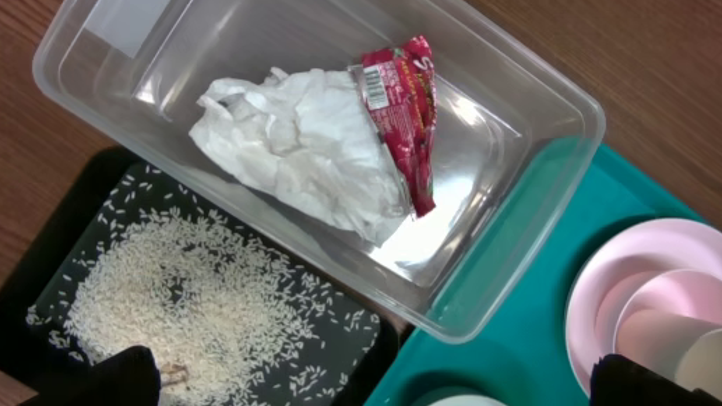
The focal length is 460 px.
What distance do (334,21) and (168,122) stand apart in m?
0.158

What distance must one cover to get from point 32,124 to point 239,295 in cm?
21.2

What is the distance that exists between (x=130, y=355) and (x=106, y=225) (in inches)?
12.76

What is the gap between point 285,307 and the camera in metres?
0.381

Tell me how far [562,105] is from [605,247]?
0.487 feet

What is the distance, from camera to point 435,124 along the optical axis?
35.2cm

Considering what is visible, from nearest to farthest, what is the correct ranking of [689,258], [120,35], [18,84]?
[120,35], [18,84], [689,258]

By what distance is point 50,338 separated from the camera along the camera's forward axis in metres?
0.372

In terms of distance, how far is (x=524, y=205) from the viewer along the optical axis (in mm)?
349

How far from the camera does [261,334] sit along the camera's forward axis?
380 mm

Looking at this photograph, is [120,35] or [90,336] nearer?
[120,35]

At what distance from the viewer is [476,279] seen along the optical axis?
34.2cm

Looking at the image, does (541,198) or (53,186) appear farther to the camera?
(53,186)

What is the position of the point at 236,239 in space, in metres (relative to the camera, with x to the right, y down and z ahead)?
(-0.102, 0.030, 0.377)

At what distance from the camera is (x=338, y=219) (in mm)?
354

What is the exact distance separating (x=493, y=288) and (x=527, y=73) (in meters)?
0.143

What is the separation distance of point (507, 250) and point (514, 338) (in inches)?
4.60

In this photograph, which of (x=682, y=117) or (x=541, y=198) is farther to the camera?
(x=682, y=117)

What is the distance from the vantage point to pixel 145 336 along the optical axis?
374mm

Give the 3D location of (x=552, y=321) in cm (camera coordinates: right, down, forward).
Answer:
(17.1, 10.6, 39.5)

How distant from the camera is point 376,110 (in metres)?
0.354

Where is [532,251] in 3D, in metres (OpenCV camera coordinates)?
(0.110, 0.031, 0.286)

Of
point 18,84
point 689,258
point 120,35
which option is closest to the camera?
point 120,35
